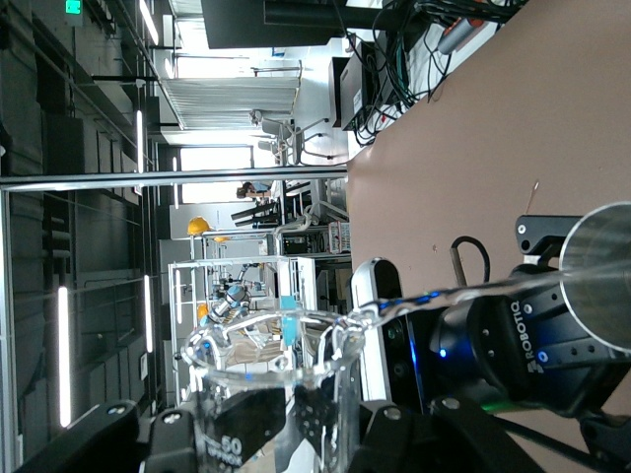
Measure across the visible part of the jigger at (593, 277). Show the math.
Physical size ≈ 5.0 cm
Endpoints: (593, 210), (593, 337)
Size in the image = 337 - 210 = 127 px
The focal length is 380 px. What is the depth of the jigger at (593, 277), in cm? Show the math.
Distance = focal length · physical size / size in the image = 380 · 5.0 / 127 = 15.0 cm
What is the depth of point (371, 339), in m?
0.255
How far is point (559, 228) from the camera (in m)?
0.214
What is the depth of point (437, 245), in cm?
76.9
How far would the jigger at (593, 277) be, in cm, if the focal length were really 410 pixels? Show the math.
Distance = focal length · physical size / size in the image = 410 · 5.0 / 127 = 16.1 cm
